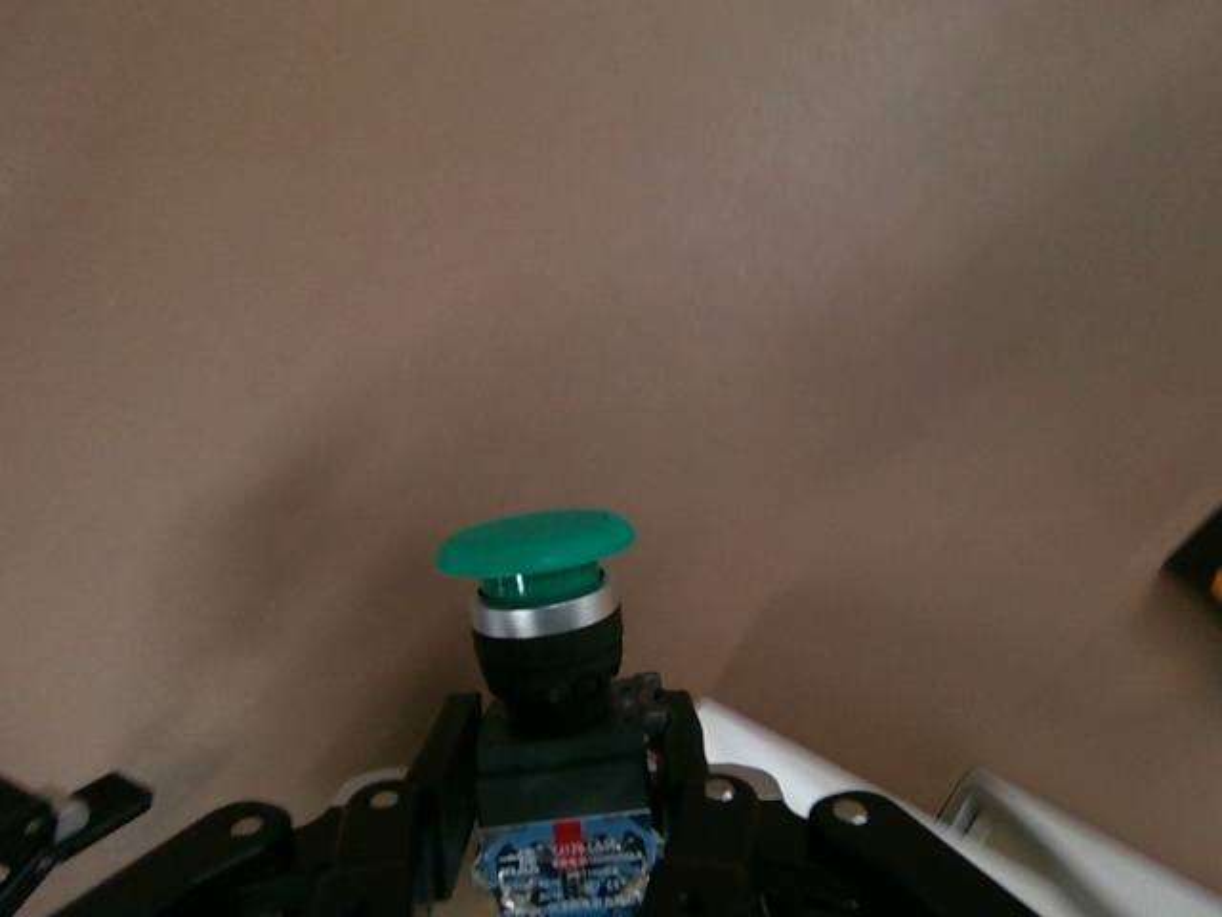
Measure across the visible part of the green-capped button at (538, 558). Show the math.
Physical size ≈ 3.5 cm
Endpoints: (447, 574), (632, 543)
Size in the image = √((632 - 447)² + (574 - 543)²) = 188 px
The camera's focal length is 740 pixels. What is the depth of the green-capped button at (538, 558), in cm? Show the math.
Distance = focal length × physical size / size in the image = 740 × 3.5 / 188 = 13.8 cm
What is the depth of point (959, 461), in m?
0.358
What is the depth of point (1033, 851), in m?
0.324
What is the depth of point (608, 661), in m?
0.141
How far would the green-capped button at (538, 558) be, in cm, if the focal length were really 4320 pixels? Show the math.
Distance = focal length × physical size / size in the image = 4320 × 3.5 / 188 = 80.4 cm
